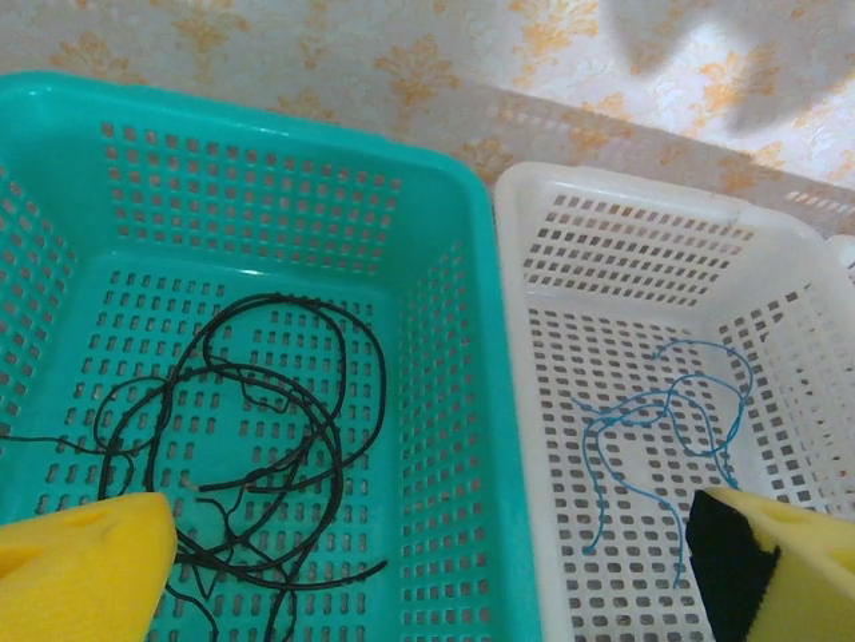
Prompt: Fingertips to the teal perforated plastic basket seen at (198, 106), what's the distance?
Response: approx. 0.267 meters

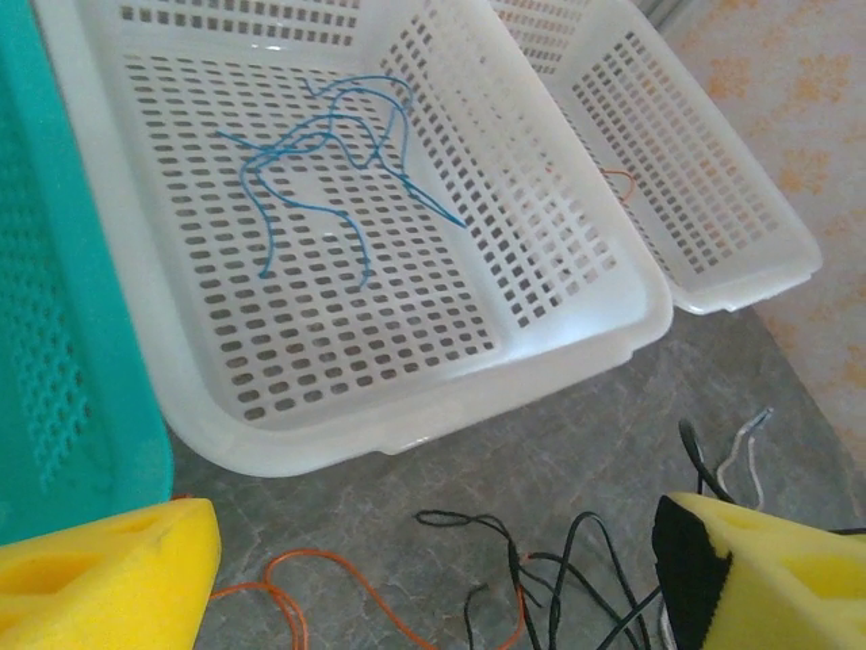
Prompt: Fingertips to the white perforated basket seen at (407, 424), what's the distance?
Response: approx. 0.091 meters

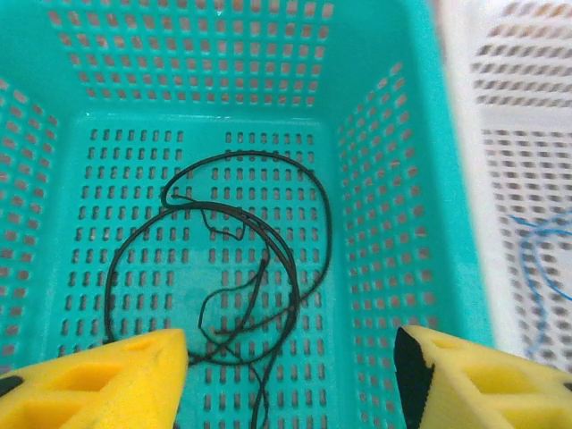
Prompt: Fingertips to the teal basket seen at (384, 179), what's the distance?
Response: approx. 0.134 meters

